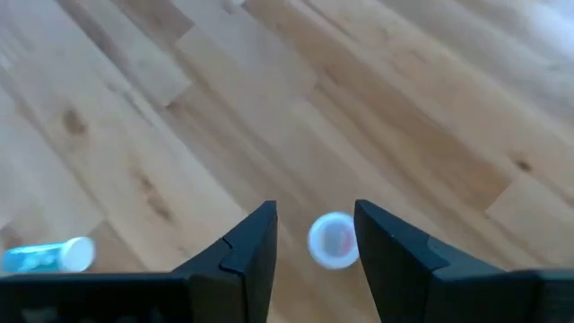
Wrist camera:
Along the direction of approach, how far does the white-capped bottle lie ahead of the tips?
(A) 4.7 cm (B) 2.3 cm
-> A
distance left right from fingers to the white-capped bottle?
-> right 1.3 cm
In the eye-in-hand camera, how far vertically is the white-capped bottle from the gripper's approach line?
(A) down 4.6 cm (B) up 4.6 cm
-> A
